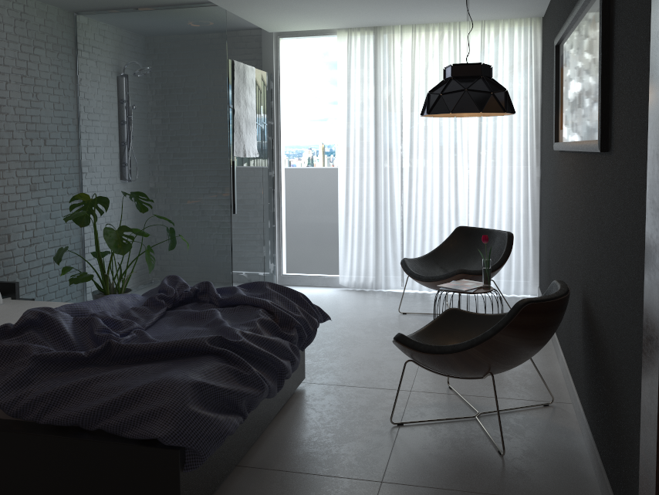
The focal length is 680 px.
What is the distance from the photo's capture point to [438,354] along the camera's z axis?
10.4 feet

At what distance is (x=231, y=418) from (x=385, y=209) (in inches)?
161

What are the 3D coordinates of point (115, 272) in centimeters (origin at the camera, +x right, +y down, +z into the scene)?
(-187, 22, 594)

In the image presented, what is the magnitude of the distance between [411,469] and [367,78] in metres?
4.19

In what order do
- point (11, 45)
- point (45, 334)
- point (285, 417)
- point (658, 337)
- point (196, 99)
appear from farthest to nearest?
1. point (196, 99)
2. point (11, 45)
3. point (285, 417)
4. point (45, 334)
5. point (658, 337)

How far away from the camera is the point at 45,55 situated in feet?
17.5

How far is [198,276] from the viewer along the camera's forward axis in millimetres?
5765

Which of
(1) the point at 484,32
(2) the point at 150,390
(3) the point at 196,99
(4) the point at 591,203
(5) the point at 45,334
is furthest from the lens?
(1) the point at 484,32

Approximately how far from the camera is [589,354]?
3.17 meters

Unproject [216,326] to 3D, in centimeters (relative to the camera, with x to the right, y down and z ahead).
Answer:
(-52, 36, 314)

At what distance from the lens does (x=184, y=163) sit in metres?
5.65

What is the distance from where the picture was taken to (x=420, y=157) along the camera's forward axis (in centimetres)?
635

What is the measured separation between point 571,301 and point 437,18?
3069 millimetres

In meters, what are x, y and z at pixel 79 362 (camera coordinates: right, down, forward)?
(-1.02, 0.46, 2.78)

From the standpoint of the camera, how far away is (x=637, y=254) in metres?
2.15

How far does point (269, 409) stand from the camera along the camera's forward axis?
337 centimetres

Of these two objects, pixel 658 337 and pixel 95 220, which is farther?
pixel 95 220

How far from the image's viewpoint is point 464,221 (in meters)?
6.31

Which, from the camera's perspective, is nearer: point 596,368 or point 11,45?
point 596,368

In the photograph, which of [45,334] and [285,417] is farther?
[285,417]

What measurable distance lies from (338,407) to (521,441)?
94cm

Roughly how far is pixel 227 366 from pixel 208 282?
3.34 ft

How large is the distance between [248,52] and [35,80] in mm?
2178
